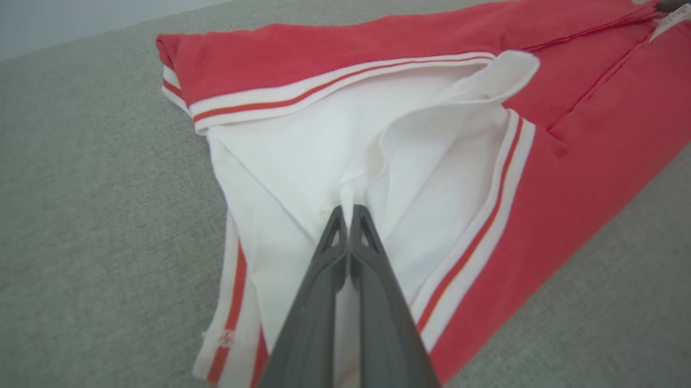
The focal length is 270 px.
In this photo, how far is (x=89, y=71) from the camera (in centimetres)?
16.9

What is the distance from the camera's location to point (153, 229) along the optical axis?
101 mm

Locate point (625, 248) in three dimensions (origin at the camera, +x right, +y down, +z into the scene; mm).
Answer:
(119, 26, 106)

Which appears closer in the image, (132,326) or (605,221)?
(132,326)

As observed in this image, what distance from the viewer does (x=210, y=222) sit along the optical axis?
10.3 cm

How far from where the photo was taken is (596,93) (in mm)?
145

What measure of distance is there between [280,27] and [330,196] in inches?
4.03

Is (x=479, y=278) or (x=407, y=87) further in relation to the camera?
(x=407, y=87)

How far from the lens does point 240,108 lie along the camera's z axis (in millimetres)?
121

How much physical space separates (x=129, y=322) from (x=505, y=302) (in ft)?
0.426

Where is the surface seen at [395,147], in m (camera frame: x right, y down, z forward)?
(0.022, -0.017, 0.113)

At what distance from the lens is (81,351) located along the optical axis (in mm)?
80

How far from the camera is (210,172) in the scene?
0.117 m

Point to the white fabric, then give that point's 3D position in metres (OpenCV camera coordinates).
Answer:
[347,195], at (0.001, 0.003, 0.101)

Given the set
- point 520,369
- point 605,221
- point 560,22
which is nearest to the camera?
point 520,369

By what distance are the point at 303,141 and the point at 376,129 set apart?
34mm

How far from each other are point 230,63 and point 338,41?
2.37 inches

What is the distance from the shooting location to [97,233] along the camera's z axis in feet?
0.329
